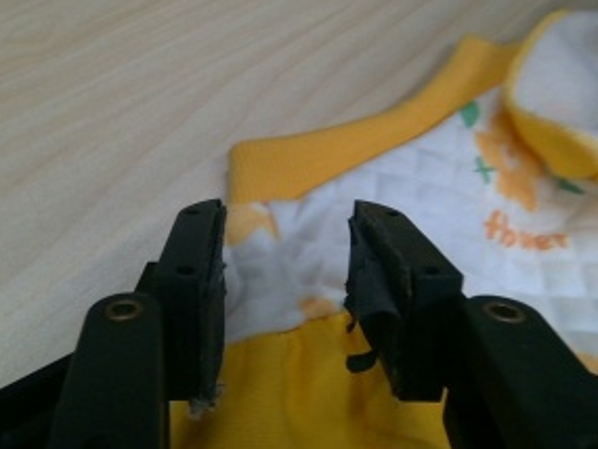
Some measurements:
point 334,242 distance from viewpoint ... 104 mm
point 275,252 depth estimate ... 100 mm
point 49,1 camera distance ... 159 mm
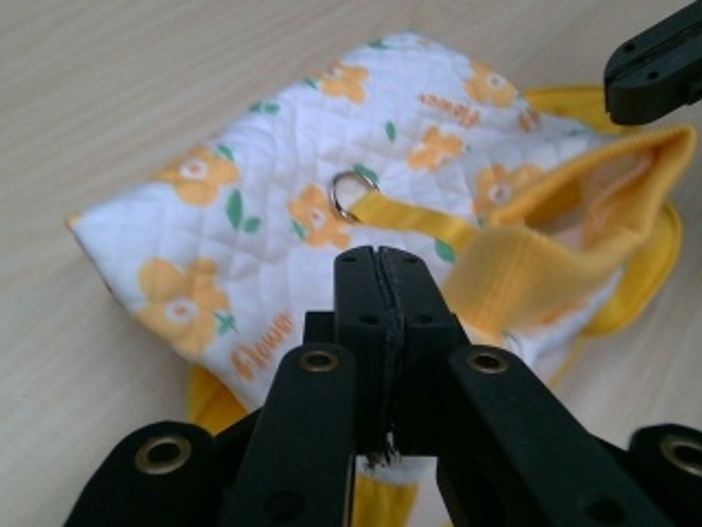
point 286,40 distance from viewpoint ... 264 mm
point 694,268 depth estimate ... 237 mm
point 308,216 camera distance ... 184 mm
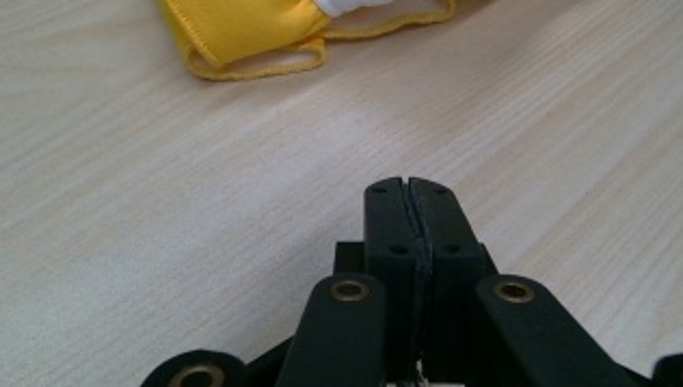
point 303,197 distance from viewpoint ... 136 mm
point 65,7 depth estimate ... 168 mm
point 119,340 camera distance ... 113 mm
